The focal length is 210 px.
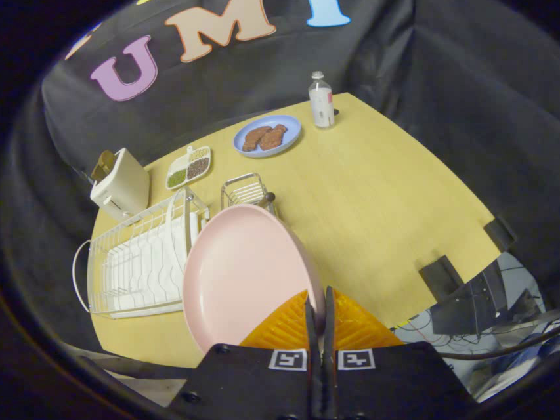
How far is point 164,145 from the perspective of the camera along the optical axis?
90.6cm

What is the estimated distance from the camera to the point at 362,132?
579 mm

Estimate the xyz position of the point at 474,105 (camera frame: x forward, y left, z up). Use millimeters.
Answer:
(437, -669, 450)

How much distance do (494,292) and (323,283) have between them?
68.9 centimetres

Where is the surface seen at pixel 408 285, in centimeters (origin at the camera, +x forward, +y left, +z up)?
(30.8, -21.9, -15.7)

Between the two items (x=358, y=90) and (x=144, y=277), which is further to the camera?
(x=358, y=90)

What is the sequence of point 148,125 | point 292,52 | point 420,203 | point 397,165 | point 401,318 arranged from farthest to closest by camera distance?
point 148,125
point 292,52
point 397,165
point 420,203
point 401,318

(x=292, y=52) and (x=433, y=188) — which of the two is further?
(x=292, y=52)

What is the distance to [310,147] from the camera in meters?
0.58

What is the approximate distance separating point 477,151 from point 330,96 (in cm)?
61.2

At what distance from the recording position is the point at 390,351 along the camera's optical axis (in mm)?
57

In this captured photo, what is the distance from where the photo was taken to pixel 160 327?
1.228 ft

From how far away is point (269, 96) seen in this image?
80.1cm

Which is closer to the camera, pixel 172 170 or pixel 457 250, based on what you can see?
pixel 457 250

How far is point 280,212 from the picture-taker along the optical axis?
473 millimetres

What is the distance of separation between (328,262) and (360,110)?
2.049ft

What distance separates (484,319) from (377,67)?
1.29 meters

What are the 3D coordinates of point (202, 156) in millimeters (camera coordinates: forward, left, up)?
(679, 269, 203)

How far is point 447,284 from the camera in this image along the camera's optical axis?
0.26 metres

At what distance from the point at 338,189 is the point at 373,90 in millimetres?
723

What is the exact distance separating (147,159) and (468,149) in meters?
1.47

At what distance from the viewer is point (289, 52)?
623 millimetres

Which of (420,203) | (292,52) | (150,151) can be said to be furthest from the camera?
(150,151)
